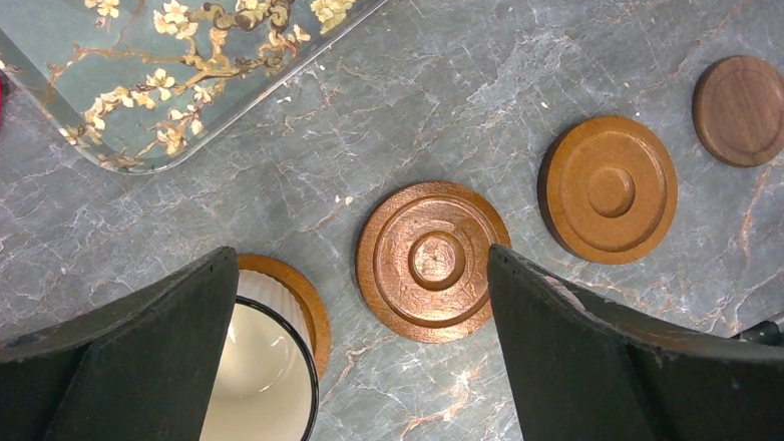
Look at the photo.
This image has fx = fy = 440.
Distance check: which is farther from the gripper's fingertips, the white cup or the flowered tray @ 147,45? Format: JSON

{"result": "flowered tray"}

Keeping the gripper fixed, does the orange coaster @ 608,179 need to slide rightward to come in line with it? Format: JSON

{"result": false}

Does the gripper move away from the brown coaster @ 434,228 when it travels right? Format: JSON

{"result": false}

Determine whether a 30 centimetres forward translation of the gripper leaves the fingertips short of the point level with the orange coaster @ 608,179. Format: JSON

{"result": false}

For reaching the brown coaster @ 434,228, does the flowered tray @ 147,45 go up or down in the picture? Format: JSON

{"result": "down"}

